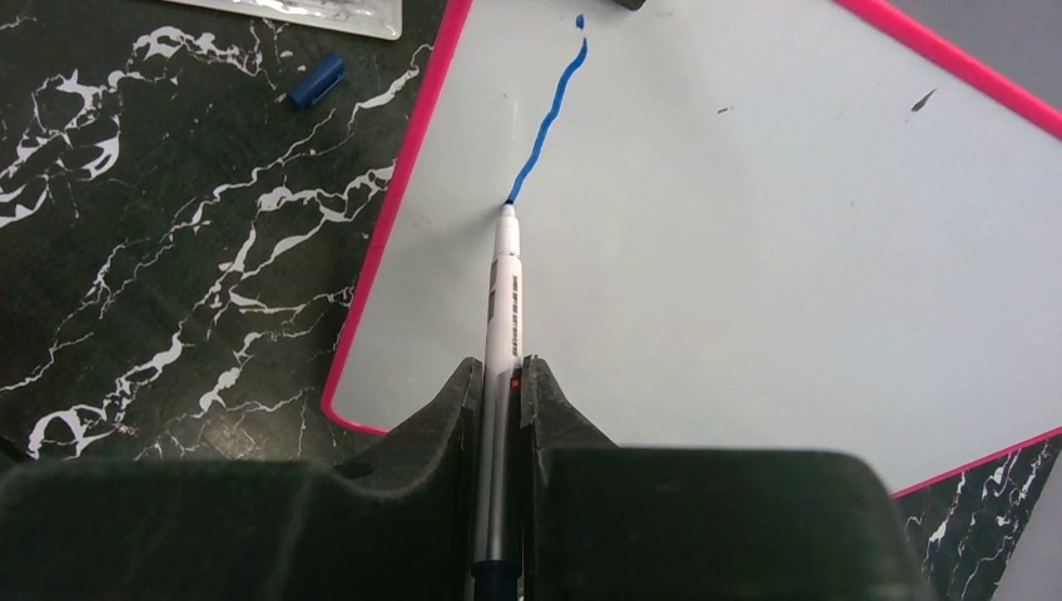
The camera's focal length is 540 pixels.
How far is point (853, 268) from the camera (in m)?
0.220
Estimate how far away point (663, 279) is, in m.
0.225
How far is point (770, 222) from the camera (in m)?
0.200
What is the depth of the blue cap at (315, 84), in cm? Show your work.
Actual size ~ 4.3 cm
Edges: (293, 107), (342, 58)
Apparent size = sqrt((342 - 293)**2 + (107 - 58)**2) = 69 px
Depth = focal length * actual size / apparent size = 540 * 4.3 / 69 = 33.7 cm
